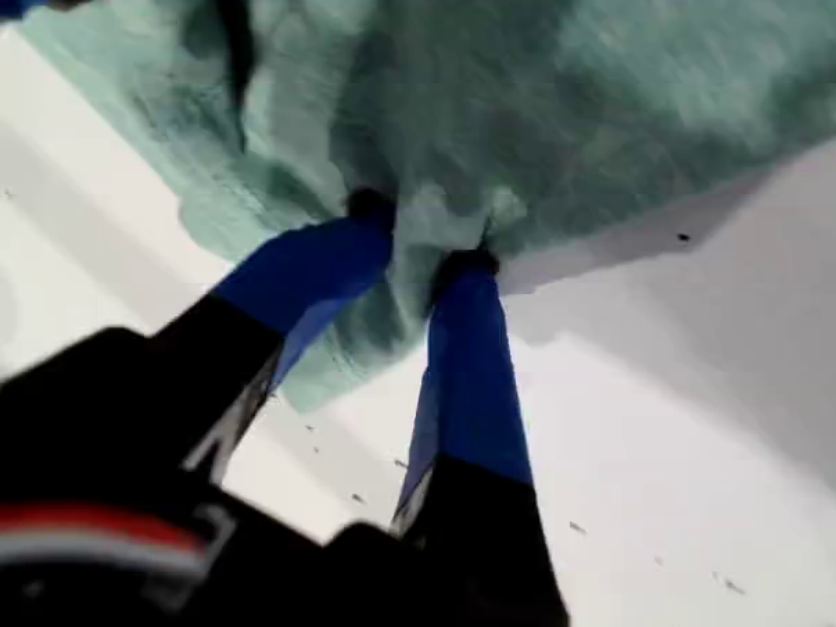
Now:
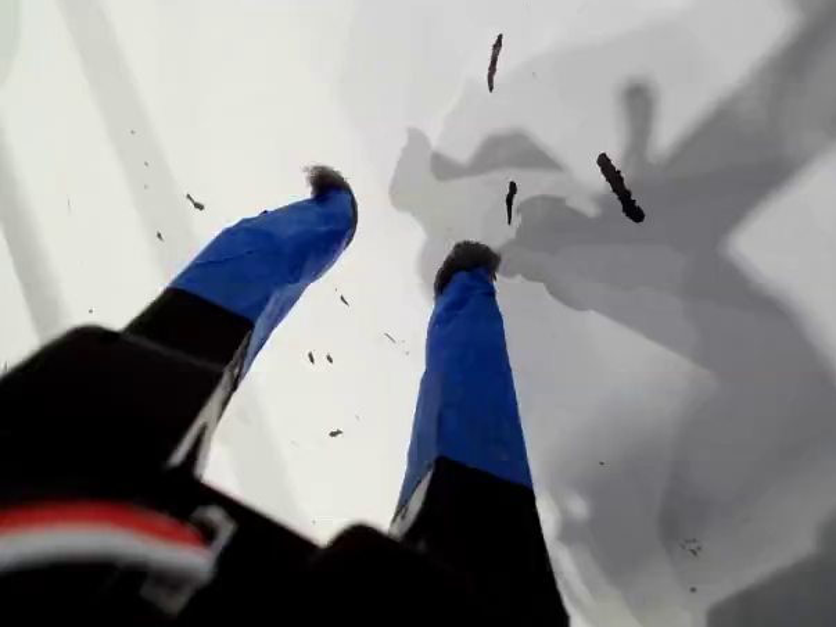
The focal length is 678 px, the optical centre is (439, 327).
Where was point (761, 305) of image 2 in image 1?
out of view
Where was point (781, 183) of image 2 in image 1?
out of view
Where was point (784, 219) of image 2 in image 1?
out of view
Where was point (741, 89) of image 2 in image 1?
out of view
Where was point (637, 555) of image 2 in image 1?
out of view
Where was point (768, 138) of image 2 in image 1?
out of view
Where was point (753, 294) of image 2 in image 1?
out of view
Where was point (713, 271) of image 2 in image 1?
out of view
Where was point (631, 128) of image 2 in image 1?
out of view
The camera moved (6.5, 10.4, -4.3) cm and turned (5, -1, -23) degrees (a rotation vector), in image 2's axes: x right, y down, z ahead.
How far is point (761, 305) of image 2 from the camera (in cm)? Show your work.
In image 1: out of view, so can't triangulate
Estimated depth ≈ 13.0 cm
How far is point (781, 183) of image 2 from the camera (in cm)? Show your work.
In image 1: out of view, so can't triangulate
Estimated depth ≈ 12.1 cm
